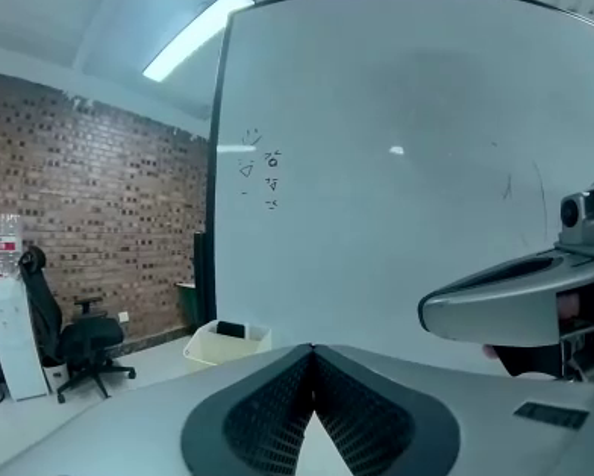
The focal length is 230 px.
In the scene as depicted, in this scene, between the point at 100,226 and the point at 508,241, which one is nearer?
the point at 508,241

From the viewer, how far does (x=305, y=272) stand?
374 mm

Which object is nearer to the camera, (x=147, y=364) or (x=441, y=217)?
(x=441, y=217)

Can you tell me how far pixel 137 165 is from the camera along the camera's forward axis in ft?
6.861

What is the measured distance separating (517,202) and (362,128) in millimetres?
292

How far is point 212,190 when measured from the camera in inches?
16.64

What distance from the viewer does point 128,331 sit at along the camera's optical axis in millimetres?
1936

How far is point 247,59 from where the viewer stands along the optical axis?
41.2 centimetres

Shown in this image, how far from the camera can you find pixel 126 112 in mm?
1925

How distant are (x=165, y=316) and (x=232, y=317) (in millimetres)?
2420

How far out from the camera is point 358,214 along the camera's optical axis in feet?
1.153

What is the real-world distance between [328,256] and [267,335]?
16.6 cm

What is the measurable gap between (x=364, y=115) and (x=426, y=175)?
0.475 feet

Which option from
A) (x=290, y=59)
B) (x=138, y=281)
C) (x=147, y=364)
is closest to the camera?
(x=290, y=59)

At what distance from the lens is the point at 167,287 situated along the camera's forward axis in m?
2.358

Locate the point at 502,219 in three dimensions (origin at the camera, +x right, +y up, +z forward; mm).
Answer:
(329, 27, 286)

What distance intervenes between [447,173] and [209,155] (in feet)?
1.425

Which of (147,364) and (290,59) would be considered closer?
(290,59)

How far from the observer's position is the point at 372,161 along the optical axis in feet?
1.133

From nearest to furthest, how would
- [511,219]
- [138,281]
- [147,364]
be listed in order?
1. [511,219]
2. [147,364]
3. [138,281]

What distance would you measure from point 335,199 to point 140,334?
2.601 m

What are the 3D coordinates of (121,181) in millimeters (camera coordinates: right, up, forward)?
(-1753, 545, 1958)

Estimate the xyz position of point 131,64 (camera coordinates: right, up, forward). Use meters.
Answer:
(-1.743, 1.745, 1.710)
